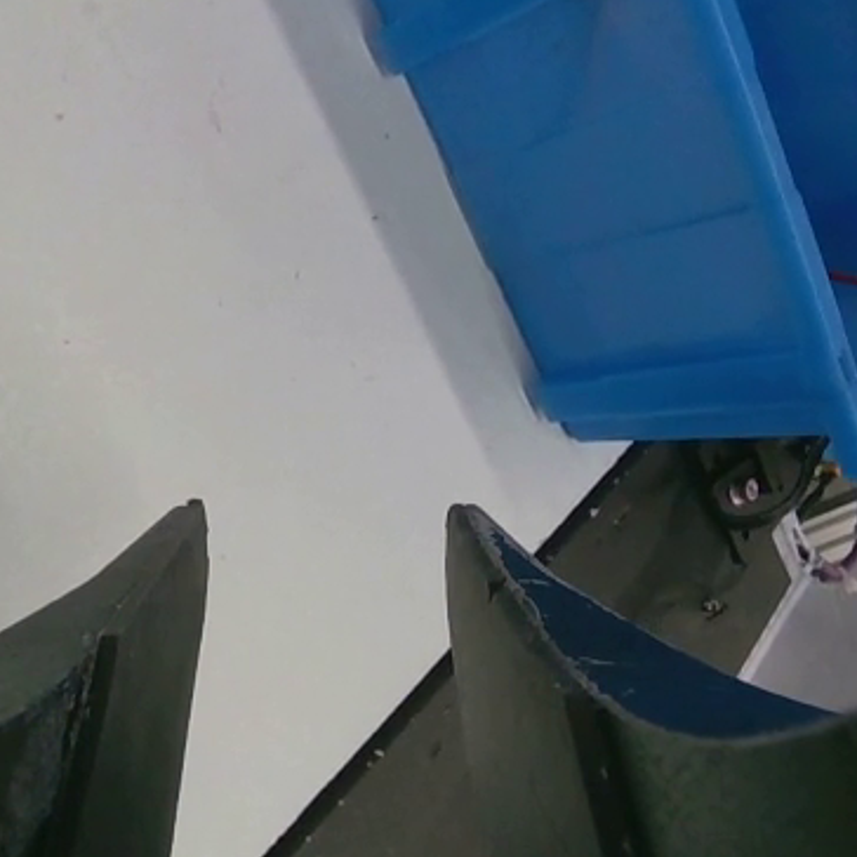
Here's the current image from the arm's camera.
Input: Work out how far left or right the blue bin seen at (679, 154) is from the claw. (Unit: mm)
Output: right by 101
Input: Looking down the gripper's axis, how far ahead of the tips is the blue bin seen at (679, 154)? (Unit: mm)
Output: 141
